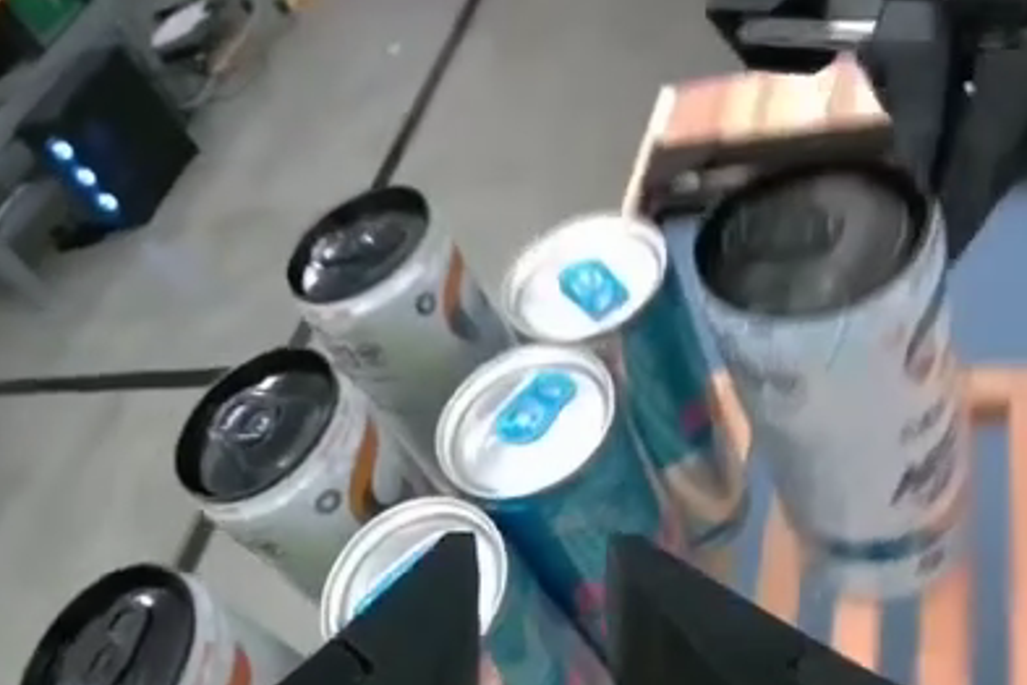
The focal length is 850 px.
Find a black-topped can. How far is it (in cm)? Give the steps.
Location: (293, 469)
Endpoints: (224, 530), (362, 398)
Apparent size = sqrt((362 - 224)^2 + (530 - 398)^2) = 191 px
Real size: about 5.2 cm
Depth = focal length * real size / apparent size = 850 * 5.2 / 191 = 23.1 cm
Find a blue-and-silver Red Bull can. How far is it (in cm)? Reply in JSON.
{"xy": [591, 286], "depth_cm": 24.6}
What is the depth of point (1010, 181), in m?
0.268
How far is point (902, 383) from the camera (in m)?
0.221
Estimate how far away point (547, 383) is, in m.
0.231
